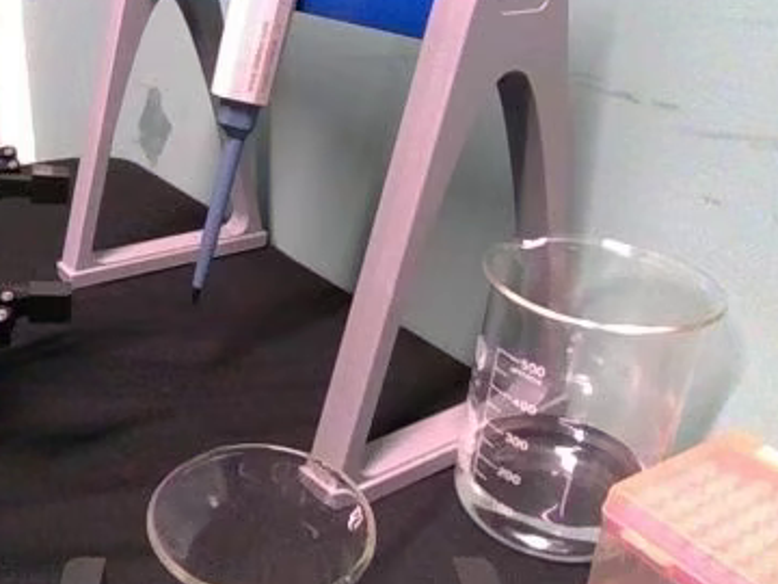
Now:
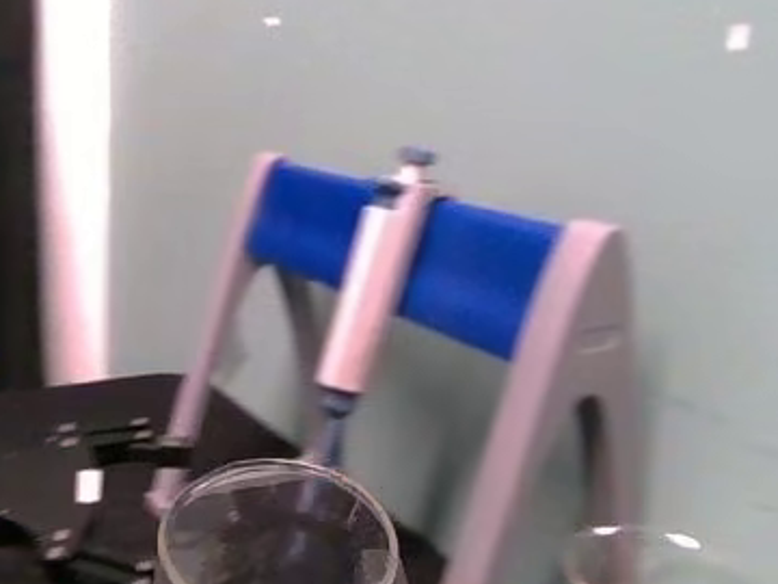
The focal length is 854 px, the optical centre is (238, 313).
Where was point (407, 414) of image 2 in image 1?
[333, 162]
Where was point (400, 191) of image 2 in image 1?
out of view
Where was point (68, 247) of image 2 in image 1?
out of view
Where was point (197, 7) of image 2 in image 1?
out of view
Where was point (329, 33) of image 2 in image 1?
out of view
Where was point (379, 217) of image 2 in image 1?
out of view
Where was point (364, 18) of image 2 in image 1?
out of view
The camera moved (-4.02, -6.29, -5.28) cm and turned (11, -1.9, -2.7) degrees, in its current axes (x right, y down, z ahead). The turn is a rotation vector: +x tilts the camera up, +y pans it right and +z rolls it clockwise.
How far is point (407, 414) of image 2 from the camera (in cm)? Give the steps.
In image 1: (333, 162)
Lens distortion: small
Corrected for the turn = (333, 162) rotated by (-11, 1.9, 2.7) degrees = (363, 332)
Disparity in y = 332 − 414 = -82 px
Pixels from centre = 332 − 313 = 19 px
Depth = (focal length × move down − pixels from centre × move ahead) ÷ disparity = (854 × (-6.29) − 19 × (-5.28)) ÷ (-82) = (-5371.66 − (-100.32)) ÷ (-82) = -5271.34 ÷ (-82) = 64.3 cm
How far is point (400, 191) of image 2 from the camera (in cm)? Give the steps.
In image 1: out of view, so can't triangulate
Estimated depth ≈ 45.3 cm
